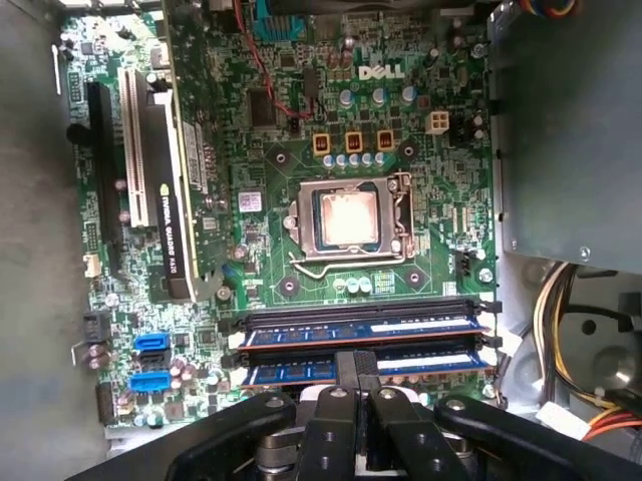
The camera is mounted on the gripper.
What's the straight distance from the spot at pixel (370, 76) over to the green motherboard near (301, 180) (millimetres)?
72
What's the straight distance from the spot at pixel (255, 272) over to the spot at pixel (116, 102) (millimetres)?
124
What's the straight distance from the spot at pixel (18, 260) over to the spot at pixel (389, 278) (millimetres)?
193
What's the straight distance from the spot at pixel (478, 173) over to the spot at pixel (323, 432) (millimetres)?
191
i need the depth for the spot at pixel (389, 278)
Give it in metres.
0.238
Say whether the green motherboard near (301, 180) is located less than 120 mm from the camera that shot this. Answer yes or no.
No
